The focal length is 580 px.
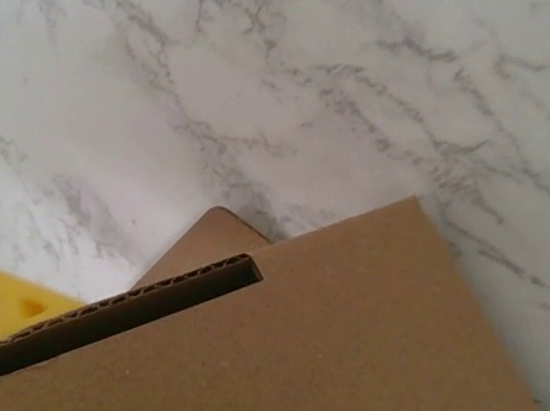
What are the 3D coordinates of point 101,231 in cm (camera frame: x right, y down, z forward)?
(-9.4, 1.4, 30.2)

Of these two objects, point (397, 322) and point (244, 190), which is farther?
point (244, 190)

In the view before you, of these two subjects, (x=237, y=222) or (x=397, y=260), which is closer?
(x=397, y=260)

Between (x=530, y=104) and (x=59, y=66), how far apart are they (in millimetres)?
255

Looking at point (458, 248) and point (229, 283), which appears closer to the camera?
point (229, 283)

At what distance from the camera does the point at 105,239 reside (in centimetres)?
30.1

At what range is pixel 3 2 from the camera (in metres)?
0.357

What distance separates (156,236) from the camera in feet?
0.859

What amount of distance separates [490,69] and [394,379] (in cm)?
7.6

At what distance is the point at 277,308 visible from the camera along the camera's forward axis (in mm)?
123

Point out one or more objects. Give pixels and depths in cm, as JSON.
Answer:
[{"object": "panel", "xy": [295, 378], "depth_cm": 11.6}]

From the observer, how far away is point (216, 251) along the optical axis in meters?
0.206

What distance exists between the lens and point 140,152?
0.262 m

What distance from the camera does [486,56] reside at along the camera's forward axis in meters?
0.144

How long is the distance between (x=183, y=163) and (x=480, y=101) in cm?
12.8

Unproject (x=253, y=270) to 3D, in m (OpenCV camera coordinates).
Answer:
(-0.005, 0.015, 0.130)

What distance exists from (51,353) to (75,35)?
22.5 centimetres

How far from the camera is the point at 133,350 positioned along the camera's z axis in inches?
4.27
